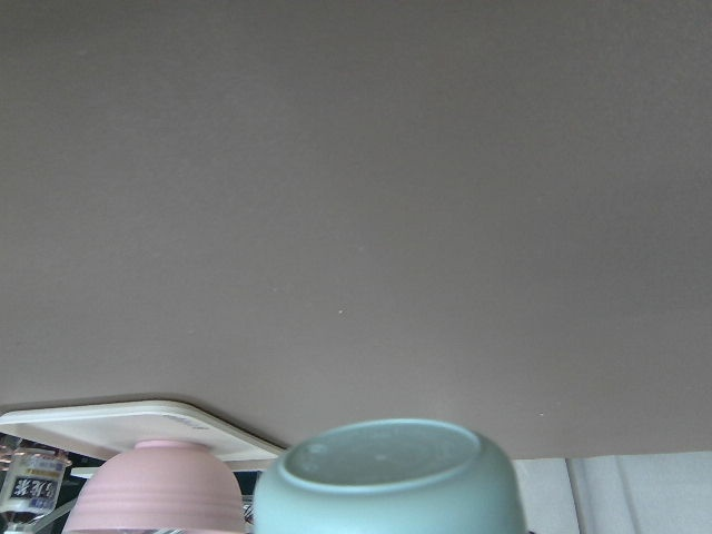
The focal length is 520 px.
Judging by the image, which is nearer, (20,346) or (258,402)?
(20,346)

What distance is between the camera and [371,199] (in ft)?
0.681

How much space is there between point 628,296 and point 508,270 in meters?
0.078

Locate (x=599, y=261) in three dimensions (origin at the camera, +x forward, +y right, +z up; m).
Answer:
(0.251, 0.117, 0.004)

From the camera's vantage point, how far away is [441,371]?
1.289 feet

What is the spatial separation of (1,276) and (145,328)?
0.083m

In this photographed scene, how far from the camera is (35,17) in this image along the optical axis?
137 millimetres

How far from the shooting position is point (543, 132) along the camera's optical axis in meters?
0.175

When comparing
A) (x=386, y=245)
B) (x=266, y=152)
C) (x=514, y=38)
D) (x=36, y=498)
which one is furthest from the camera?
(x=36, y=498)

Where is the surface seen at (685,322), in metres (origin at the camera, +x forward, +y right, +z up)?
(0.312, 0.199, -0.031)

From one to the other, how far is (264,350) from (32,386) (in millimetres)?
222

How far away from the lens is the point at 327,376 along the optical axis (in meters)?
0.404

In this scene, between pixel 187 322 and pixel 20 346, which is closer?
pixel 187 322

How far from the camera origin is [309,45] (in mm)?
145

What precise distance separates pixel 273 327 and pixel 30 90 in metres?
0.193

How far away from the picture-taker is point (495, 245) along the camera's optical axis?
0.779ft

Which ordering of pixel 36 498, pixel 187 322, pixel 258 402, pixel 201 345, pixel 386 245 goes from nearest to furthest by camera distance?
1. pixel 386 245
2. pixel 187 322
3. pixel 201 345
4. pixel 258 402
5. pixel 36 498

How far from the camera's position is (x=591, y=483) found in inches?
45.62

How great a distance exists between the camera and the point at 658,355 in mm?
364

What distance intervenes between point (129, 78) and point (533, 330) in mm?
264

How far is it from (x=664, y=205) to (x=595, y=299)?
0.287 feet

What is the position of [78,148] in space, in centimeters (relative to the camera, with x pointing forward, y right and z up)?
(18.2, -9.8, 4.3)

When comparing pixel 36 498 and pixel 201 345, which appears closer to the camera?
pixel 201 345
